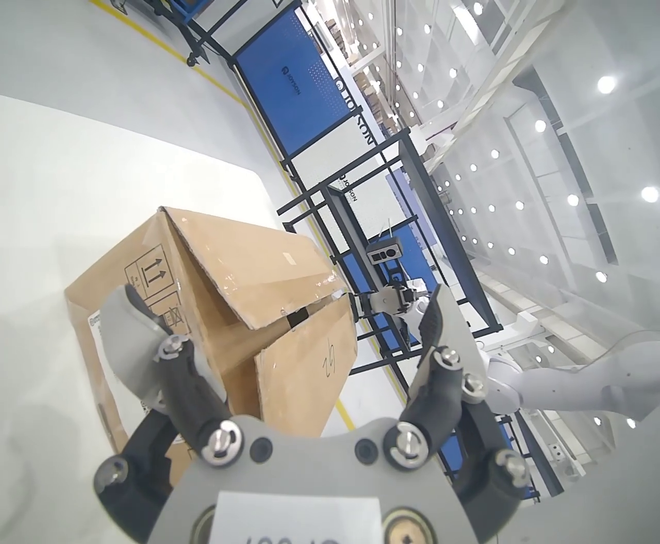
Between the surface at column 67, row 341 and the surface at column 544, row 39, the one closer to the camera is the surface at column 67, row 341.
The estimated depth of the surface at column 531, row 287 from the camera is 5.40m.
The Euclidean distance from the surface at column 195, row 387 to the surface at column 544, row 39 measures 5.62m.
The distance from the camera to the surface at column 195, row 387 is 0.07m.
Taking depth into account, the surface at column 194, row 33 and the surface at column 214, row 83 are 0.53m apart.
